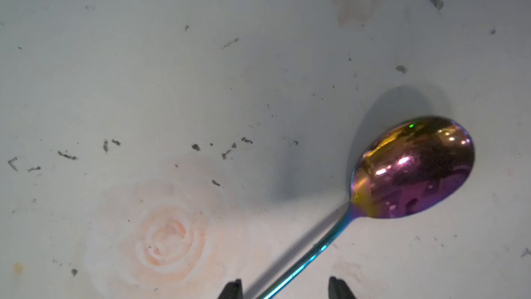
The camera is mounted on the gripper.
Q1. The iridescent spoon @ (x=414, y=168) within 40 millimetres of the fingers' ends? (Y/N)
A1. N

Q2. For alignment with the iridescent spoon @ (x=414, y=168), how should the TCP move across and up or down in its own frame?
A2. right 59 millimetres and up 30 millimetres

